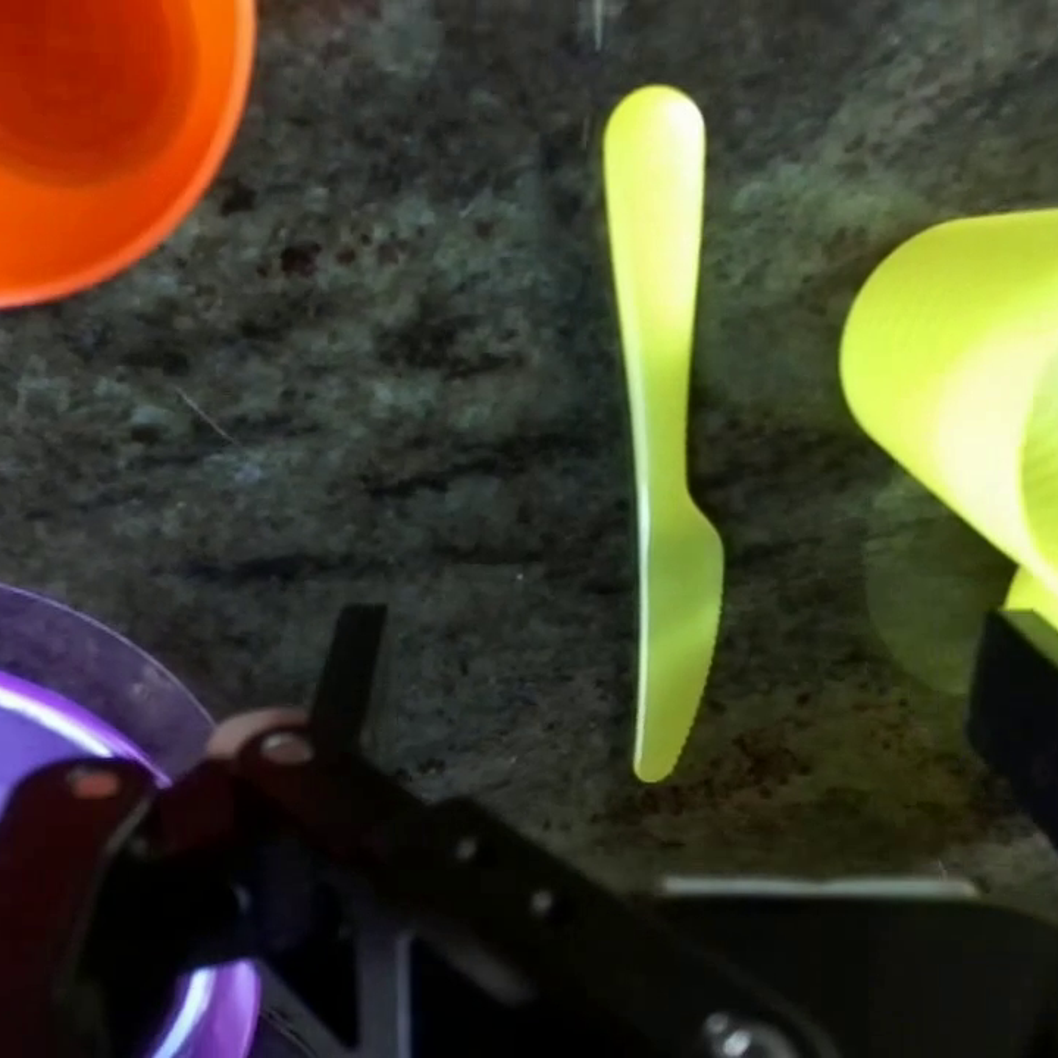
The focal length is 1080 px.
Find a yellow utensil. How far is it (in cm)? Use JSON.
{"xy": [654, 130], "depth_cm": 23.1}
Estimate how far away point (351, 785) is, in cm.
10.9
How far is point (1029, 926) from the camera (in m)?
0.09
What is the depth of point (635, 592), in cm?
27.2
